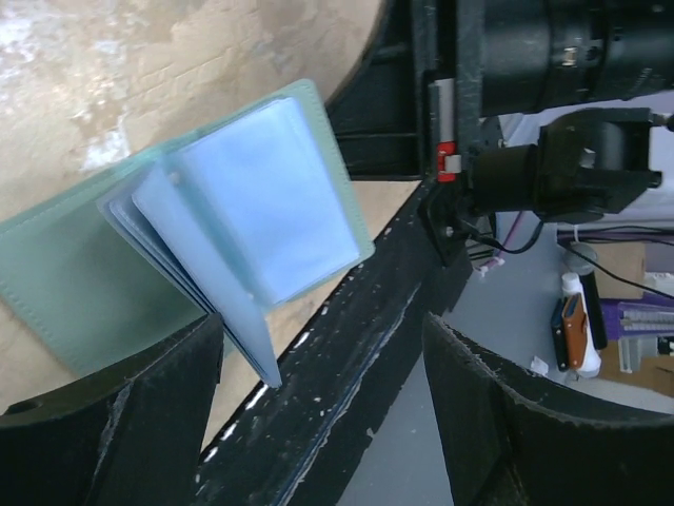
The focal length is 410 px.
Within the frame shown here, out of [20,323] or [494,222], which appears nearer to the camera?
[20,323]

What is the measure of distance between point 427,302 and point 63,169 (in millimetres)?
285

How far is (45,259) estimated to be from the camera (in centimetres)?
15.1

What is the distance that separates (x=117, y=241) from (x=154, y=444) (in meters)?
0.102

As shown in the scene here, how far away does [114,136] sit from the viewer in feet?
0.561

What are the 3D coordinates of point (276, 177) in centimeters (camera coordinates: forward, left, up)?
(18.0, 2.9, 3.4)

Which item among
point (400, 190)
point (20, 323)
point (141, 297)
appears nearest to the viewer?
point (20, 323)

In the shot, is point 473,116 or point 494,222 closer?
point 473,116

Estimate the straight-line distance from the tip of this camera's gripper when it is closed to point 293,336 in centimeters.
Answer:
11.0

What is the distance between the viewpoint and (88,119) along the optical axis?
163 mm

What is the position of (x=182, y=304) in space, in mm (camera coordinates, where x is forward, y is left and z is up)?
(190, 75, -22)

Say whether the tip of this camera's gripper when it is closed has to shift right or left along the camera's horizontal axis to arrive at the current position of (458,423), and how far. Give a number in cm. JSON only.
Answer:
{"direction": "right", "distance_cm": 3.8}

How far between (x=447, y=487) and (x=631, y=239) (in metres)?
0.500

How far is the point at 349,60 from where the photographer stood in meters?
0.285

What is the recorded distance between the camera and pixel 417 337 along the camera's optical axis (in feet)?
1.155

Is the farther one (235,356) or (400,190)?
(400,190)

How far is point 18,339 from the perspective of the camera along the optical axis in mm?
148

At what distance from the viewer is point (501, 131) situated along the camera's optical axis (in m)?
0.486

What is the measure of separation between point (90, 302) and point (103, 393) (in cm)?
10.0

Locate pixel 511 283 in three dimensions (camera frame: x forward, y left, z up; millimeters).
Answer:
(525, -215, -34)

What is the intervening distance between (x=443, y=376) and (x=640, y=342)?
4.856ft

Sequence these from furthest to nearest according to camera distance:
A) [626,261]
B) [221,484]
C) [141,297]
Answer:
[626,261] → [221,484] → [141,297]

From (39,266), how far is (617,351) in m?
1.606

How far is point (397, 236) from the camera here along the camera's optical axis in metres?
0.332

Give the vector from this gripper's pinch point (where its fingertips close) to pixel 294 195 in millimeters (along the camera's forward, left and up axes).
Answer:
(36, 14, 52)

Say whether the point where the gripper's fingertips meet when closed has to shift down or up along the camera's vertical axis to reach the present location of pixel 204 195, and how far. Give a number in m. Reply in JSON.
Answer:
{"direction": "up", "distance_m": 0.049}

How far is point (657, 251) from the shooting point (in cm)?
69.8
